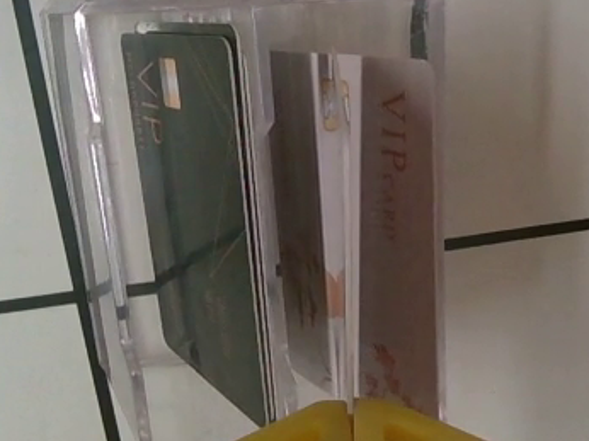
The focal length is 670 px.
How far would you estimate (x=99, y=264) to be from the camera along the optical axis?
0.191 m

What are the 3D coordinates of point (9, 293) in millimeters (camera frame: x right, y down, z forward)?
(-79, 20, 191)

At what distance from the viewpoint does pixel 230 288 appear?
0.485ft

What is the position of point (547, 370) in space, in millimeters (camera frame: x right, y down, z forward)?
(83, 49, 218)

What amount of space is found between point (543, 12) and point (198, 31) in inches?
4.01

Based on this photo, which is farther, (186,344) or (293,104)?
(186,344)

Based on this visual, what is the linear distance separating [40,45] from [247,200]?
7.8 cm

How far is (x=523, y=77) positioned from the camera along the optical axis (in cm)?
18.5

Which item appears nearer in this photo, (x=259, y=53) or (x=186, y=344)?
(x=259, y=53)

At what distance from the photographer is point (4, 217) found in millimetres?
184

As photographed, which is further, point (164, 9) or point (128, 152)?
point (128, 152)

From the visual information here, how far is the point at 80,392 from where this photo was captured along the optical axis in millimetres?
203

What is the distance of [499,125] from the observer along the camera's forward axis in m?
0.189

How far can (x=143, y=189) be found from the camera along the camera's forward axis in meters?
0.181

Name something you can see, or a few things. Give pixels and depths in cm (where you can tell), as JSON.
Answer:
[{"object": "credit cards", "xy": [300, 229], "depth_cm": 14.8}, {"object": "pale card", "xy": [399, 229]}, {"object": "dark card", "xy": [198, 210], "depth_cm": 15.2}, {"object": "clear tray", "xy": [79, 177]}]

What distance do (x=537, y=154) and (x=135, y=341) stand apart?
12.9cm

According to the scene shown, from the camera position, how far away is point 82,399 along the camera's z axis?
204mm

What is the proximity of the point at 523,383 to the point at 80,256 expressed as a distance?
143 mm
